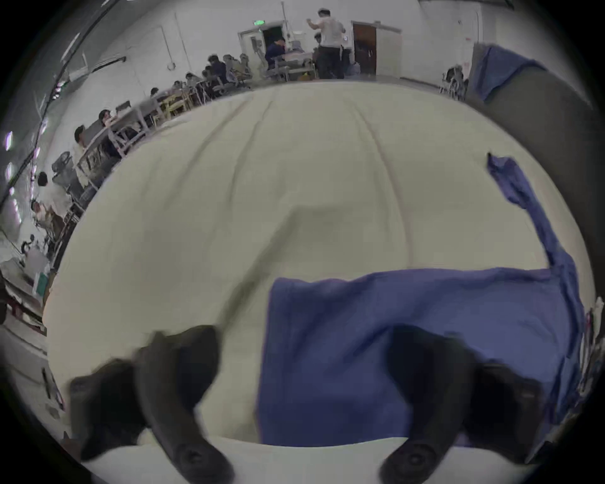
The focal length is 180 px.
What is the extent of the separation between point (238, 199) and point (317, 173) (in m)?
0.096

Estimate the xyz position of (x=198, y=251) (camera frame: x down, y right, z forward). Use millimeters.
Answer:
(9, -104, 159)

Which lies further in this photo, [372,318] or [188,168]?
[188,168]

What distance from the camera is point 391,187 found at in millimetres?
179

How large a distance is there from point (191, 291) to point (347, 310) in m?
0.131

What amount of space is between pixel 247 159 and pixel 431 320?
0.279 meters

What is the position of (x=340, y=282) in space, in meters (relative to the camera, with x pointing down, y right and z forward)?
(0.028, 0.026, 0.121)

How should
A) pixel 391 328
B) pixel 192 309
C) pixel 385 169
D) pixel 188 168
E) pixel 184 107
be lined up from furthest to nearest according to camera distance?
pixel 184 107 → pixel 188 168 → pixel 385 169 → pixel 192 309 → pixel 391 328

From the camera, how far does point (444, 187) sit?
0.573 feet

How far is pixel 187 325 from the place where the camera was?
0.119 metres

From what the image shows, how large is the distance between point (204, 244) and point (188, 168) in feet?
0.647

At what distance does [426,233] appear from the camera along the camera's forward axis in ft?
0.472

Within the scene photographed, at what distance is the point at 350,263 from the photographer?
13.6 cm

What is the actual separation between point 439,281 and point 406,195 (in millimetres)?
102

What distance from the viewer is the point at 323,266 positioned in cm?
13.7

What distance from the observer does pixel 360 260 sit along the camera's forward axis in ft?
0.447

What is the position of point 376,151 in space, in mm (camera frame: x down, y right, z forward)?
(-130, 105, 222)

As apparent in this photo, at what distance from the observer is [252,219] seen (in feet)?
0.567

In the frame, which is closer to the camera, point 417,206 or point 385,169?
point 417,206

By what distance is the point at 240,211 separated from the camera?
0.181 metres

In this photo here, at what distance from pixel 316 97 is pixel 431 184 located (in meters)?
0.451

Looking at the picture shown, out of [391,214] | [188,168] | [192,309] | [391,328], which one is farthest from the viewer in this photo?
[188,168]

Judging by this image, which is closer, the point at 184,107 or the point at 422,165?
the point at 422,165
